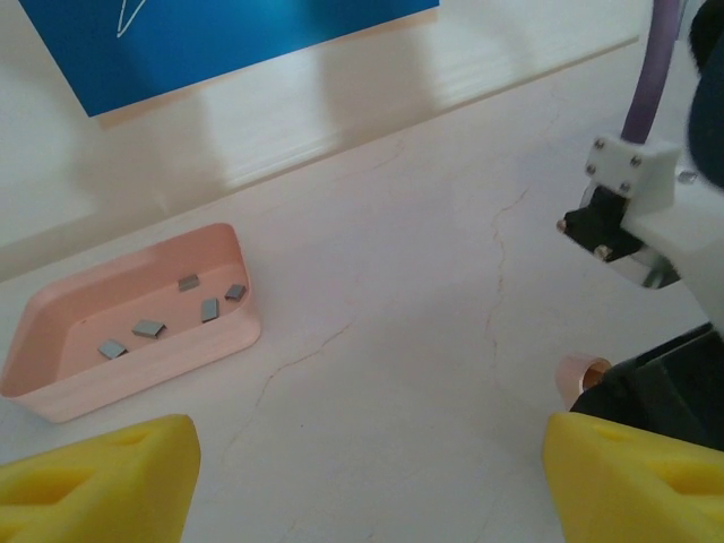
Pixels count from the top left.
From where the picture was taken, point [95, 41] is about 424 millimetres away.
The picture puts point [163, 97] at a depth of 472 millimetres.
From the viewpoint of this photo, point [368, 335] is 329 millimetres away.
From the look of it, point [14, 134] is 436 millimetres from the camera.
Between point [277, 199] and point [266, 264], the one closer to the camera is point [266, 264].
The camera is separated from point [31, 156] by 451 millimetres.
